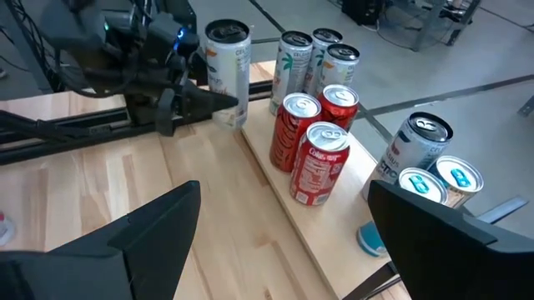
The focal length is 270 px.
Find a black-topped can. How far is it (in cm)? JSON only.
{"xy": [342, 55], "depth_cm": 43.6}
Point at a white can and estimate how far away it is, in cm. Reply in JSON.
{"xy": [294, 55], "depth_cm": 44.8}
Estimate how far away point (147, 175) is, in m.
0.477
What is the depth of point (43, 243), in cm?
37.9
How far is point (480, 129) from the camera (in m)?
2.038
